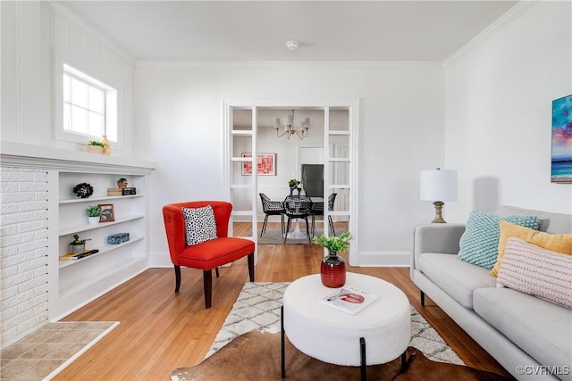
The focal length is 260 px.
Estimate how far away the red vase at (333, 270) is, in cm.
164.7
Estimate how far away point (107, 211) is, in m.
2.85
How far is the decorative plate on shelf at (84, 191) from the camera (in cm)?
250.2
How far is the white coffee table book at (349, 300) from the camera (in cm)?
145.7
